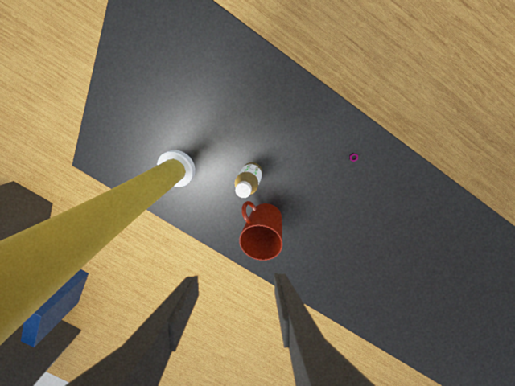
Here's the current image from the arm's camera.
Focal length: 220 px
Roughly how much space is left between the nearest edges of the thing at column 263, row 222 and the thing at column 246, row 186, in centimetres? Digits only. 3.0
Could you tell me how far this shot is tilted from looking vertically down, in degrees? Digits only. 27
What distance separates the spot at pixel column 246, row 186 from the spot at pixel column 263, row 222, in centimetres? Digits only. 9.3
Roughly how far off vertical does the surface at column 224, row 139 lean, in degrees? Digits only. 90
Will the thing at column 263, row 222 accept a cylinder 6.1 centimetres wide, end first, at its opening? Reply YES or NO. YES
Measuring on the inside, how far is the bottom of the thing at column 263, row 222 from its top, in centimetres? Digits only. 10.6
